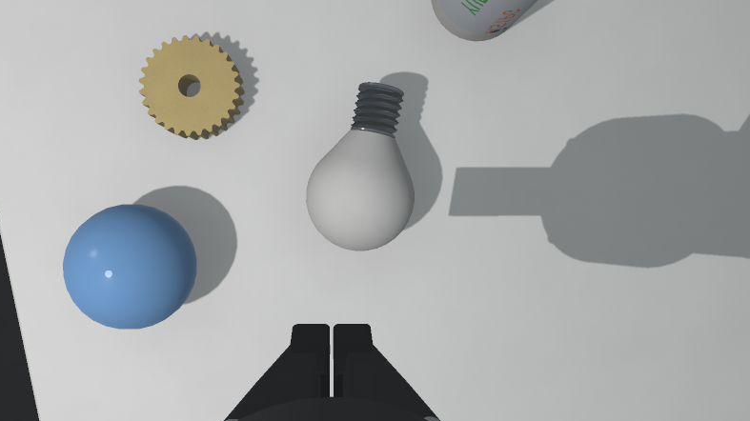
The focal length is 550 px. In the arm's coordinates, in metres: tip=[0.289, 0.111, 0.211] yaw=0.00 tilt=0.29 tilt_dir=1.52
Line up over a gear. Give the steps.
Gear: pixel (175, 83)
Spot straight below the gripper: (327, 270)
Gap right in the image ≈ -0.084 m
Gap up in the image ≈ 0.107 m
Image right, in the arm's axes = (cos(yaw), sin(yaw)) = (cos(0.00), sin(0.00)) = (1.000, 0.000)
Image up, in the arm's axes = (-sin(yaw), cos(yaw)) = (0.000, 1.000)
Move = gap right × image right + gap up × image up = -0.084 × (1.000, 0.000) + 0.107 × (0.000, 1.000) = (-0.084, 0.107) m
New position = tip + move = (0.289, 0.111) + (-0.084, 0.107) = (0.205, 0.218) m
Distance to move = √((-0.084)² + 0.107²) = 0.136 m
Lined up to begin with (within 0.02 m)? 0.136 ≥ 0.02, so no
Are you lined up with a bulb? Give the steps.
Bulb: pixel (364, 177)
Spot straight below the gripper: (327, 270)
Gap right in the image ≈ 0.018 m
Gap up in the image ≈ 0.053 m
Image right, in the arm's axes = (cos(yaw), sin(yaw)) = (cos(0.00), sin(0.00)) = (1.000, 0.000)
Image up, in the arm's axes = (-sin(yaw), cos(yaw)) = (0.000, 1.000)
Move = gap right × image right + gap up × image up = 0.018 × (1.000, 0.000) + 0.053 × (0.000, 1.000) = (0.018, 0.053) m
New position = tip + move = (0.289, 0.111) + (0.018, 0.053) = (0.307, 0.164) m
Distance to move = √(0.018² + 0.053²) = 0.056 m
Lined up (within 0.02 m)? 0.056 ≥ 0.02, so no
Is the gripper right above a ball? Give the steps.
Ball: pixel (130, 267)
Spot straight below the gripper: (327, 270)
Gap right in the image ≈ -0.095 m
Gap up in the image ≈ 0.010 m
Image right, in the arm's axes = (cos(yaw), sin(yaw)) = (cos(0.00), sin(0.00)) = (1.000, 0.000)
Image up, in the arm's axes = (-sin(yaw), cos(yaw)) = (0.000, 1.000)
Move = gap right × image right + gap up × image up = -0.095 × (1.000, 0.000) + 0.010 × (0.000, 1.000) = (-0.095, 0.010) m
New position = tip + move = (0.289, 0.111) + (-0.095, 0.010) = (0.194, 0.121) m
Distance to move = √((-0.095)² + 0.010²) = 0.096 m
Lined up (within 0.02 m)? 0.096 ≥ 0.02, so no
